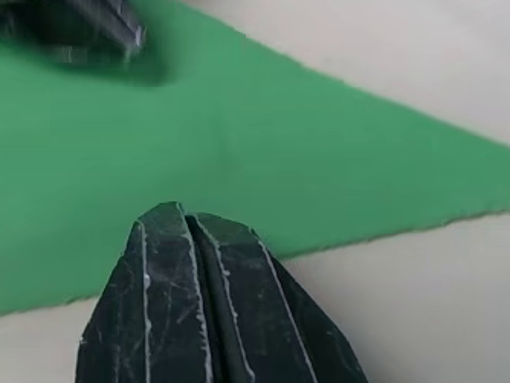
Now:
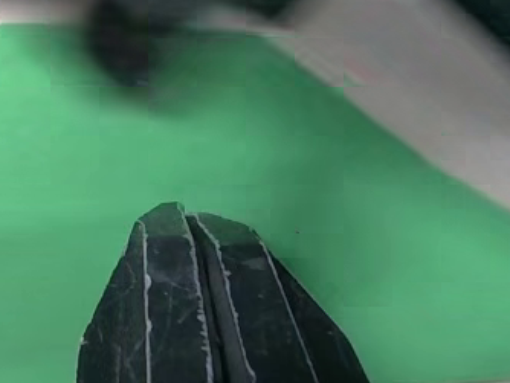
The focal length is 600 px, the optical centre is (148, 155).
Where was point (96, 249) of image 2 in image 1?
[0, 179]
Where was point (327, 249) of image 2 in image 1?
[203, 145]
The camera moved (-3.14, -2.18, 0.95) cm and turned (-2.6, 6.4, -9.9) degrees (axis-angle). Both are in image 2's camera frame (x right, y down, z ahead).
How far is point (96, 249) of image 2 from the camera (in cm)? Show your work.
Same point in image 1: (0, 179)
Lens distortion: small
With the camera's turn undone = (0, 179) rotated by (2.6, -6.4, 9.9) degrees = (-73, 120)
Parallax in x = -73 - 96 = -169 px
Pixels from centre = -73 - 148 = -221 px
Depth = (focal length * move right - pixels from centre * move ahead) / parallax = (600 * (-3.14) - (-221) * 0.95) / (-169) = (-1884 - (-209.95)) / (-169) = -1674.05 / (-169) = 9.9 cm
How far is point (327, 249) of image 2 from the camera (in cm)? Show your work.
Same point in image 1: (203, 145)
Lens distortion: small
With the camera's turn undone = (203, 145) rotated by (2.6, -6.4, 9.9) degrees = (139, 122)
Parallax in x = 139 - 327 = -188 px
Pixels from centre = 139 - 148 = -9 px
Depth = (focal length * move right - pixels from centre * move ahead) / parallax = (600 * (-3.14) - (-9) * 0.95) / (-188) = (-1884 - (-8.55)) / (-188) = -1875.45 / (-188) = 10.0 cm
